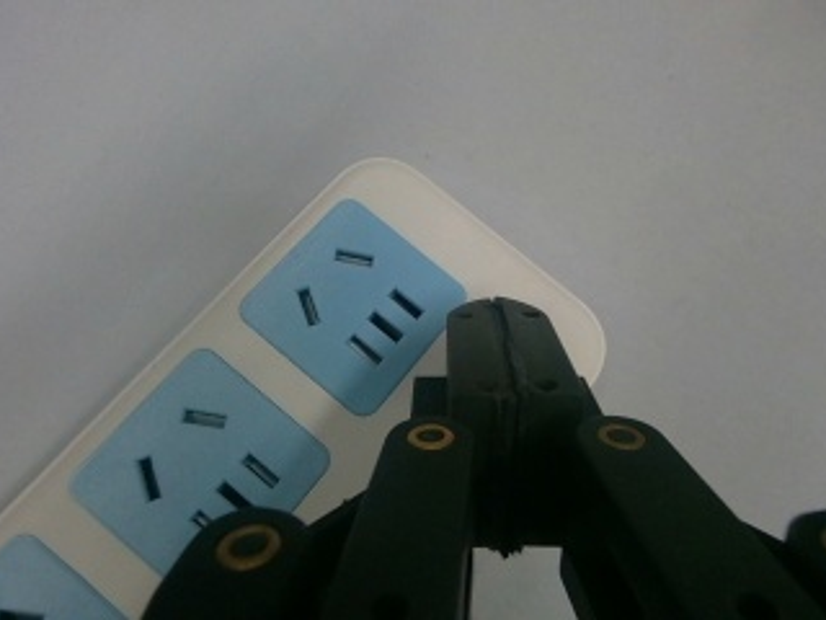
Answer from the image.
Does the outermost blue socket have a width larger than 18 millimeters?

yes

